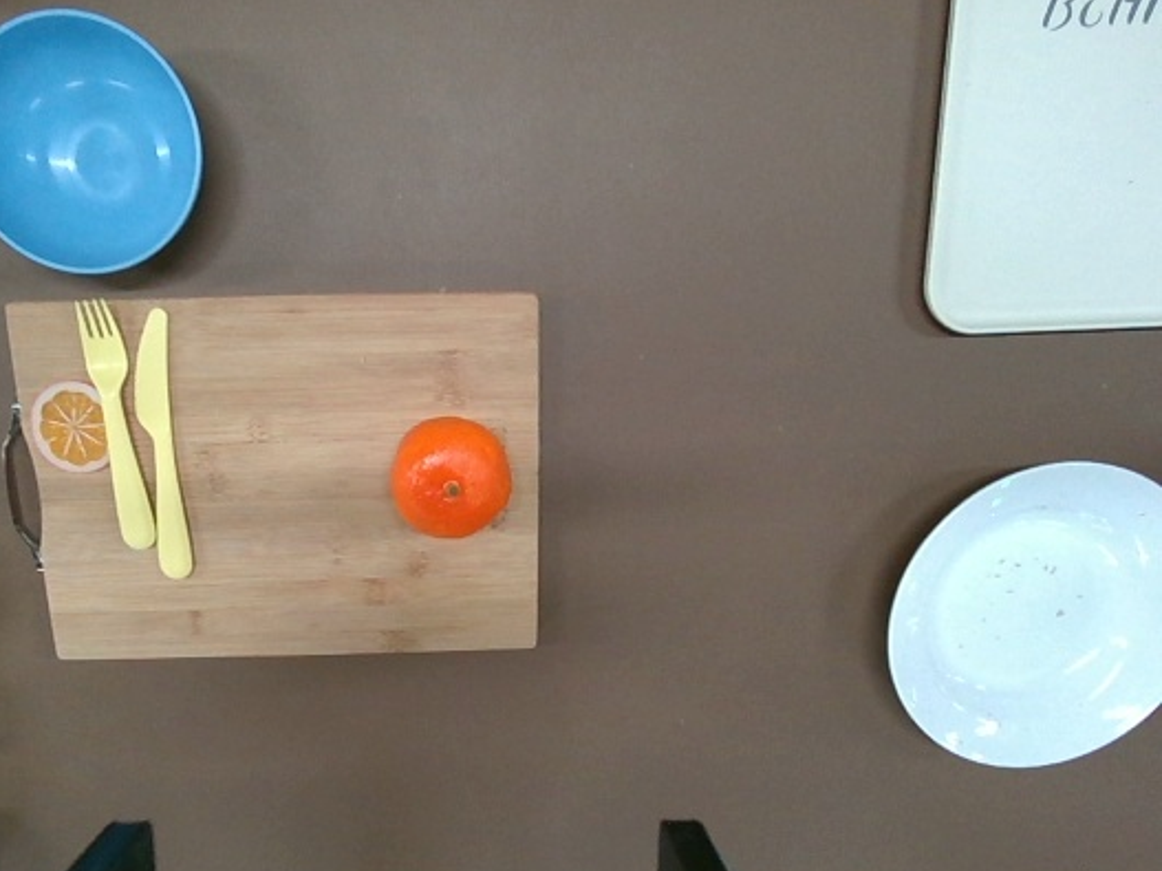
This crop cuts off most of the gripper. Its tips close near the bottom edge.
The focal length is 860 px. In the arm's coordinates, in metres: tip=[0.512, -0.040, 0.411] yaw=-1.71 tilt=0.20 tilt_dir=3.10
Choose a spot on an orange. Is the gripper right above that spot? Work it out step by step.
Orange: at (448, 479)
Spot straight below the gripper: (432, 456)
Gap right in the image ≈ 0.008 m
Gap up in the image ≈ -0.013 m
Image right, in the arm's axes = (cos(yaw), sin(yaw)) = (cos(-1.71), sin(-1.71)) = (-0.139, -0.990)
Image up, in the arm's axes = (-sin(yaw), cos(yaw)) = (0.990, -0.139)
Move = gap right * image right + gap up * image up = 0.008 * (-0.139, -0.990) + (-0.013) * (0.990, -0.139) = (-0.014, -0.006) m
New position = tip + move = (0.512, -0.040) + (-0.014, -0.006) = (0.498, -0.046) m
Length of the move = sqrt((-0.014)^2 + (-0.006)^2) = 0.015 m
Lined up (within 0.02 m)? 0.015 < 0.02, so yes
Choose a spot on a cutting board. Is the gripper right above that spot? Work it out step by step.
Cutting board: at (296, 391)
Spot straight below the gripper: (432, 456)
Gap right in the image ≈ -0.086 m
Gap up in the image ≈ 0.032 m
Image right, in the arm's axes = (cos(yaw), sin(yaw)) = (cos(-1.71), sin(-1.71)) = (-0.139, -0.990)
Image up, in the arm's axes = (-sin(yaw), cos(yaw)) = (0.990, -0.139)
Move = gap right * image right + gap up * image up = -0.086 * (-0.139, -0.990) + 0.032 * (0.990, -0.139) = (0.044, 0.081) m
New position = tip + move = (0.512, -0.040) + (0.044, 0.081) = (0.556, 0.041) m
Length of the move = sqrt(0.044^2 + 0.081^2) = 0.092 m
Lined up (within 0.02 m)? 0.092 >= 0.02, so no
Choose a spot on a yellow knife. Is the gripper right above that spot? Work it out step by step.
Yellow knife: at (151, 384)
Spot straight below the gripper: (432, 456)
Gap right in the image ≈ -0.175 m
Gap up in the image ≈ 0.039 m
Image right, in the arm's axes = (cos(yaw), sin(yaw)) = (cos(-1.71), sin(-1.71)) = (-0.139, -0.990)
Image up, in the arm's axes = (-sin(yaw), cos(yaw)) = (0.990, -0.139)
Move = gap right * image right + gap up * image up = -0.175 * (-0.139, -0.990) + 0.039 * (0.990, -0.139) = (0.063, 0.168) m
New position = tip + move = (0.512, -0.040) + (0.063, 0.168) = (0.575, 0.128) m
Length of the move = sqrt(0.063^2 + 0.168^2) = 0.179 m
Lined up (within 0.02 m)? 0.179 >= 0.02, so no
